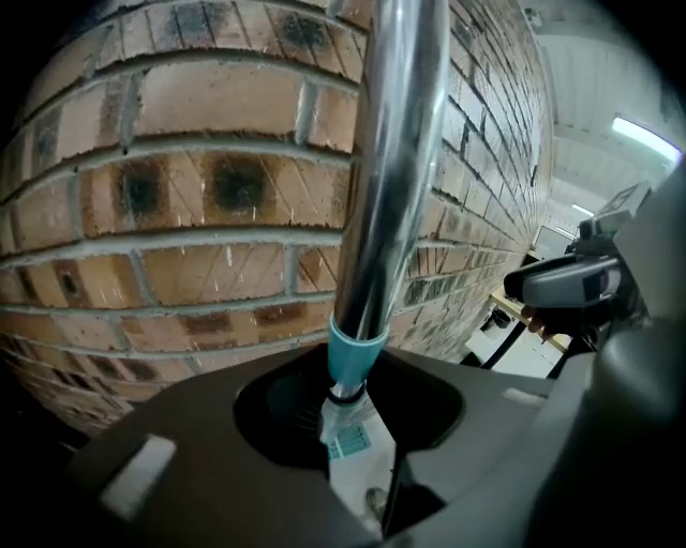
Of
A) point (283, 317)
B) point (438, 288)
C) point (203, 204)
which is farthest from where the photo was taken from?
point (438, 288)

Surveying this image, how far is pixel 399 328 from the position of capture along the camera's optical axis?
0.295 m

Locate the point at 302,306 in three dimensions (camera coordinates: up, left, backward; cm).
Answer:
(-3.7, 4.3, -15.9)

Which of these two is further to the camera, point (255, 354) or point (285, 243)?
point (255, 354)

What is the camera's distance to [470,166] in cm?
17.8

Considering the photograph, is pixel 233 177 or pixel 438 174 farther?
pixel 438 174

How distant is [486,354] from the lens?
127.5cm

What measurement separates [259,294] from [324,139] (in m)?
0.134

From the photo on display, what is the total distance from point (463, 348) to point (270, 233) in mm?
1940

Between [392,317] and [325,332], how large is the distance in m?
0.124

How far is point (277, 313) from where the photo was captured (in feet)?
0.485

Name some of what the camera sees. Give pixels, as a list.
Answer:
- teal collar (353, 352)

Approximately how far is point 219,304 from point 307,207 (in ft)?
0.361

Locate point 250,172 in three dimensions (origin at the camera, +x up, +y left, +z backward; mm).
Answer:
(63, 61, -87)

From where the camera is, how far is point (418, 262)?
0.218 metres

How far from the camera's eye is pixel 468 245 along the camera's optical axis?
28.6cm

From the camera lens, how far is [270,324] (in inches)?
5.93

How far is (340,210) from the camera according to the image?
0.129 meters
